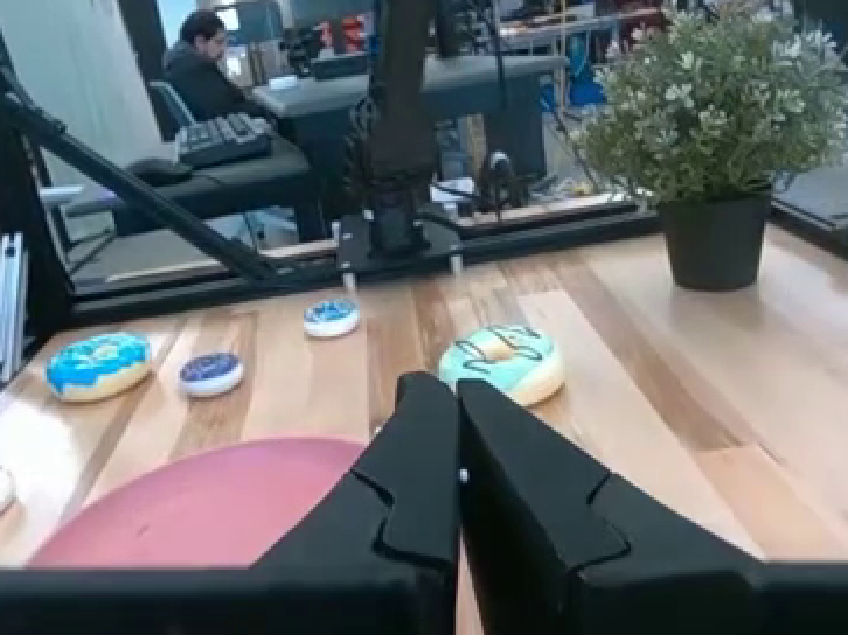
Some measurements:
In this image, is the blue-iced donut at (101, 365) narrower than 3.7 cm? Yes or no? no
